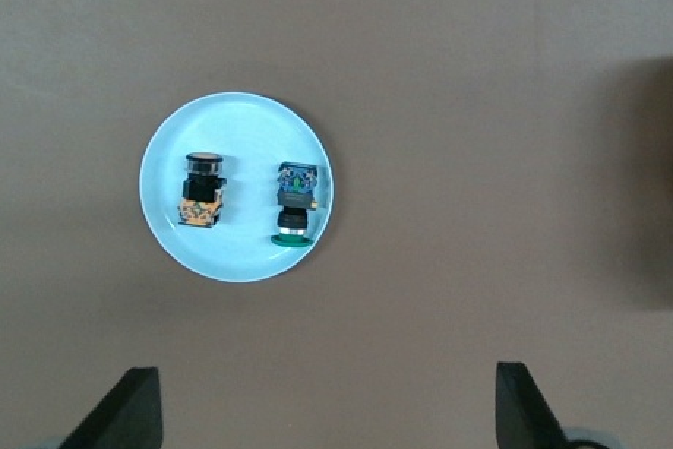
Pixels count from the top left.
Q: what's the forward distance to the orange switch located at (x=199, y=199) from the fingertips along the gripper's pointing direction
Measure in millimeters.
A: 362 mm
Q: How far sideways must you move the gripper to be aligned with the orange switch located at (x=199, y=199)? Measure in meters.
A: 0.146 m left
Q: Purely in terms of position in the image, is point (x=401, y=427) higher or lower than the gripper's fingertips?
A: lower
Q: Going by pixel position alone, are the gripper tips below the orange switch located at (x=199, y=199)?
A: yes
